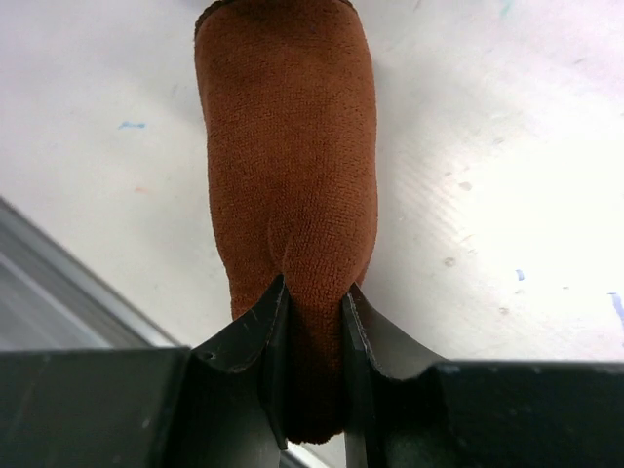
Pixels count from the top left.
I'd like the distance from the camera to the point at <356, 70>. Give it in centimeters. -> 13.7 cm.
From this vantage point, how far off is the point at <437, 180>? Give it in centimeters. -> 17.8 cm.
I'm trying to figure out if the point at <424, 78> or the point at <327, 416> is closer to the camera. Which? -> The point at <327, 416>.
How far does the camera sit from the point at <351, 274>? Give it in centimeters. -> 12.1 cm.
